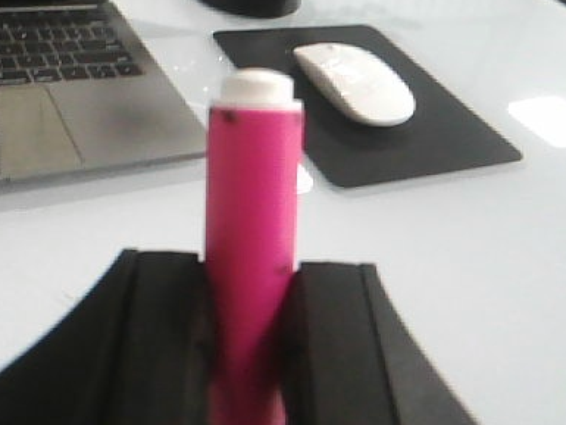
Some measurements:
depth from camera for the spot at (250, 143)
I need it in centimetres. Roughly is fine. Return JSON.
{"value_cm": 10}
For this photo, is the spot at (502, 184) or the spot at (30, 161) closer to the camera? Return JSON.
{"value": "spot at (30, 161)"}
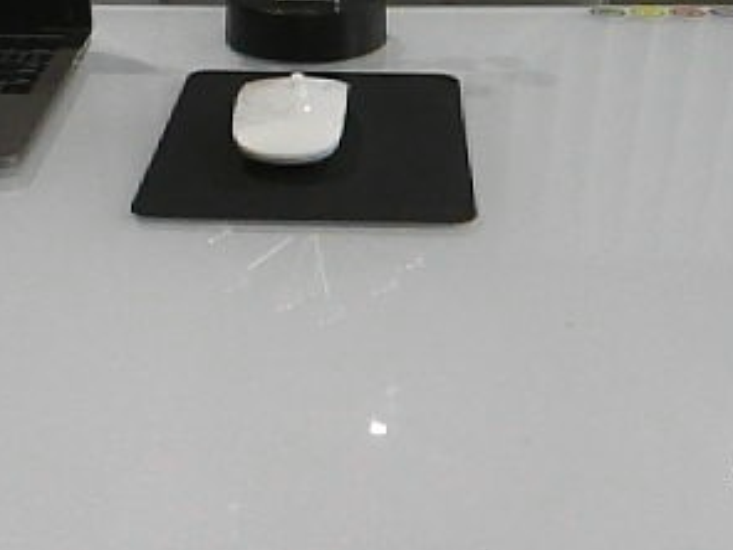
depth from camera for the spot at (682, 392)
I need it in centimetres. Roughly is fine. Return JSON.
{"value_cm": 45}
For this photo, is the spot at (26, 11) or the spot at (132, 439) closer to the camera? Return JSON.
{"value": "spot at (132, 439)"}
